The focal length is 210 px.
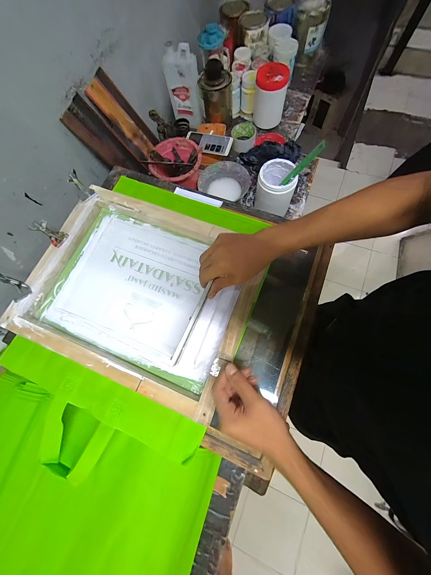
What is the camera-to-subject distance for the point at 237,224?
502 millimetres

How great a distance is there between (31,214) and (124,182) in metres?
0.24

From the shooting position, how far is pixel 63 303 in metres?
0.46

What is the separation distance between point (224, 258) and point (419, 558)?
1.357ft

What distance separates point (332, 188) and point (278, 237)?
1644 millimetres

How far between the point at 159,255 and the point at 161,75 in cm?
61.5

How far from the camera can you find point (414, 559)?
23.6cm

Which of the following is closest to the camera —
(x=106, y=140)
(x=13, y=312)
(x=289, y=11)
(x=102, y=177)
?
(x=13, y=312)

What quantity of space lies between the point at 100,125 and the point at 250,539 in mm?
1878

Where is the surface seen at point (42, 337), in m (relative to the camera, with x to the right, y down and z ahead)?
(-0.333, 0.097, 0.406)

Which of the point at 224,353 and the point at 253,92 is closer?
the point at 224,353

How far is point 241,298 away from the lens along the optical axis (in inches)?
15.94

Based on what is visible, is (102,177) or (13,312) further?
(102,177)

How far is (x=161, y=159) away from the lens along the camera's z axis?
1.962ft

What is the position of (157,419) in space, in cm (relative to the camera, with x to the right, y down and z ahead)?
(-10.9, 25.1, 39.9)

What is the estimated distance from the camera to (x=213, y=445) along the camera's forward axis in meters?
0.38

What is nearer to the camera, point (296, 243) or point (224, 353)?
point (296, 243)

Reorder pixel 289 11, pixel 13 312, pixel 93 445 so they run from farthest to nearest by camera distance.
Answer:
pixel 289 11, pixel 13 312, pixel 93 445

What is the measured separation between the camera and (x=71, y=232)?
48.0 cm

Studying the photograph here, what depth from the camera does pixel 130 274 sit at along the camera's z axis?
0.47m

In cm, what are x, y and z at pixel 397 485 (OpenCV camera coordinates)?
(24.5, 26.7, 28.5)

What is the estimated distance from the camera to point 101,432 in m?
0.38

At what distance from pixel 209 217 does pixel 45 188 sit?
42.9cm
